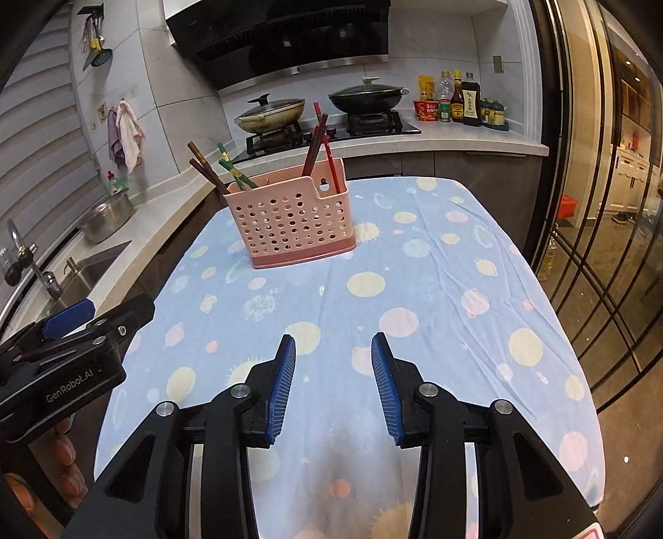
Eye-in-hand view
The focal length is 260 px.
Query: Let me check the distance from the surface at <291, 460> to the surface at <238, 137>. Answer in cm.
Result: Best guess: 150.5 cm.
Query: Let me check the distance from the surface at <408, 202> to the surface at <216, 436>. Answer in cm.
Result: Best guess: 54.6 cm.
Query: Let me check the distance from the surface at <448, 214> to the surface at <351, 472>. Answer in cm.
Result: Best guess: 46.8 cm.
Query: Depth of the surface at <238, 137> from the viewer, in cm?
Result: Depth: 123.0 cm.
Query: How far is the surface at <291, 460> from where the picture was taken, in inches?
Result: The camera is 7.9 in from the surface at <291, 460>.
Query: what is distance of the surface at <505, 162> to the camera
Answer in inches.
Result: Around 28.9 in.
